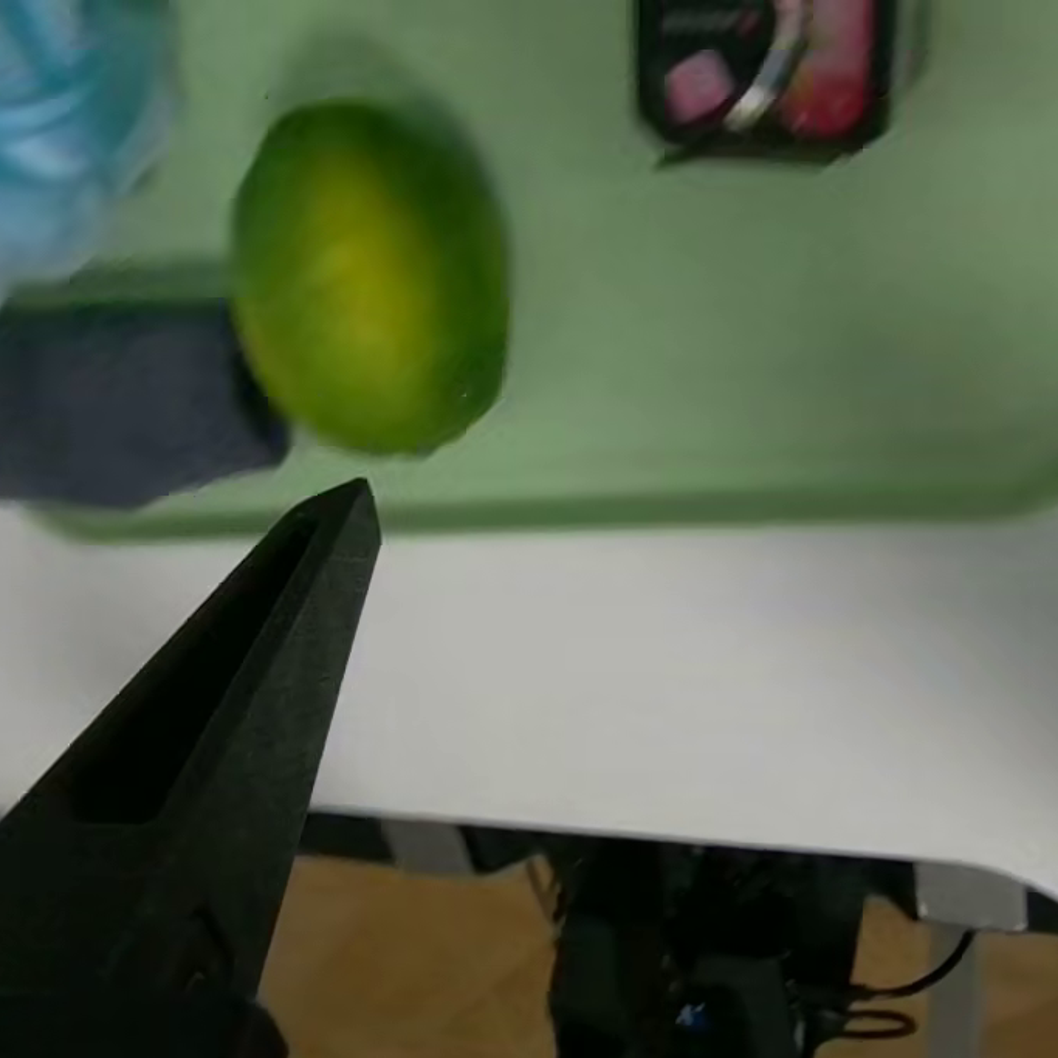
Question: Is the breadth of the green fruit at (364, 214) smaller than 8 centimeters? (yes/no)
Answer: yes

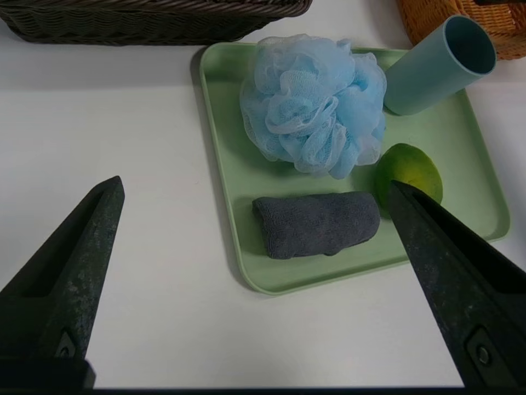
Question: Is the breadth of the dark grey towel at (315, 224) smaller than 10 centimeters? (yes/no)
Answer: yes

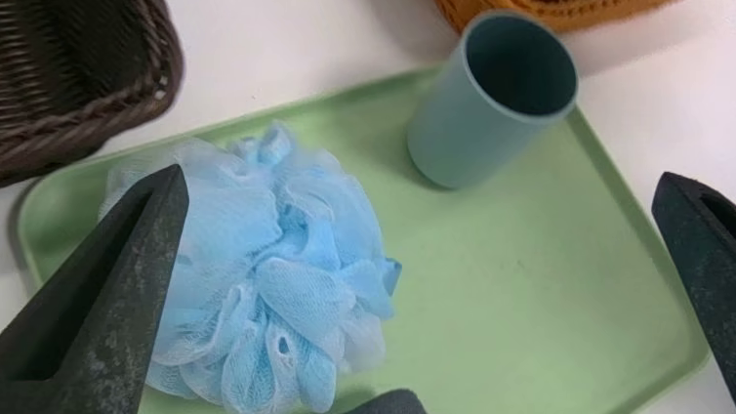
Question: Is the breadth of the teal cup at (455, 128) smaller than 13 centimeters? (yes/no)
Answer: yes

